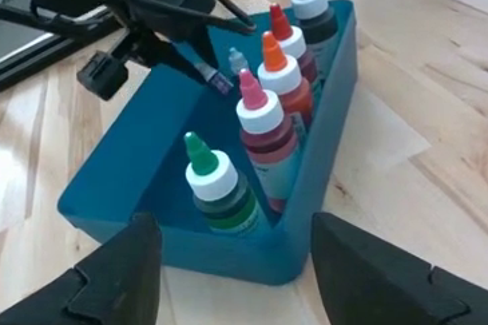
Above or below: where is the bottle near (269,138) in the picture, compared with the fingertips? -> above
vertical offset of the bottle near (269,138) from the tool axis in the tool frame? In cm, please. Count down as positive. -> 3.1
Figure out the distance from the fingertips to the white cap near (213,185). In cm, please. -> 13.3
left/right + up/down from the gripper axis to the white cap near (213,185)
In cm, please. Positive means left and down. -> [0.1, 4.5]
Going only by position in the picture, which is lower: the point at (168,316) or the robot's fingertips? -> the point at (168,316)
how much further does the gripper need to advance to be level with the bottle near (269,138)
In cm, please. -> 16.3
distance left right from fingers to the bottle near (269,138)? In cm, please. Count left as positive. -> -3.5
